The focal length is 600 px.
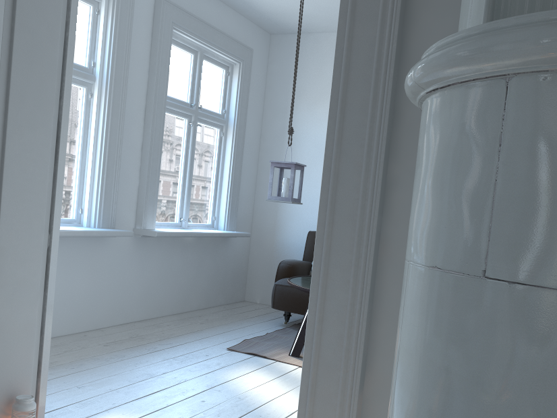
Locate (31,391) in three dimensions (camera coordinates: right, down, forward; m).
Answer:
(-1.03, 0.76, 2.47)

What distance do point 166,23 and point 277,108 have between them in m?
1.80

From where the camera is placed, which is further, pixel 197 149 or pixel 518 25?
pixel 197 149

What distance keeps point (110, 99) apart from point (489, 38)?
3.70 m

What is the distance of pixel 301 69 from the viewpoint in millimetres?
6158

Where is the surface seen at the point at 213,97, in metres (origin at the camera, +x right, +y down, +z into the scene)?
(-0.60, -1.03, 5.64)

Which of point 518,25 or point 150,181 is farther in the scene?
point 150,181

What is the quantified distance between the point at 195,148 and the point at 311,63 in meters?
1.59

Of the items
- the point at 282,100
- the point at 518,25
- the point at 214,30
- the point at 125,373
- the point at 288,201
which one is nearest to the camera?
the point at 518,25

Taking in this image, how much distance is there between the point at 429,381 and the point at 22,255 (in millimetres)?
1864

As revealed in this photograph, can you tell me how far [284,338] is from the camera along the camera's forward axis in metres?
4.62

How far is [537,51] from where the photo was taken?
2.80 ft

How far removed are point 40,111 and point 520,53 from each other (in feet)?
6.56

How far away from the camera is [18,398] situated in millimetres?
2363

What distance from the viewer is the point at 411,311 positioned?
1.08 m

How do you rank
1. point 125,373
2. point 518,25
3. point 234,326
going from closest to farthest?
point 518,25, point 125,373, point 234,326

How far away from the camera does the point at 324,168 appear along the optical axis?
1.64m

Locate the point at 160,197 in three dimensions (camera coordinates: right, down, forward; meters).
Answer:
(-0.99, -0.09, 5.06)

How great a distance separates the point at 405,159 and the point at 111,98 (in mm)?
3125

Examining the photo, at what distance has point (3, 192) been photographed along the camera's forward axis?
2.27 metres

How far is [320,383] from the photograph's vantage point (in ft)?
5.30

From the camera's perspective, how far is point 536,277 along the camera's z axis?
0.86 meters

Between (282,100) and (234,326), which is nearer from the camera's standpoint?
(234,326)
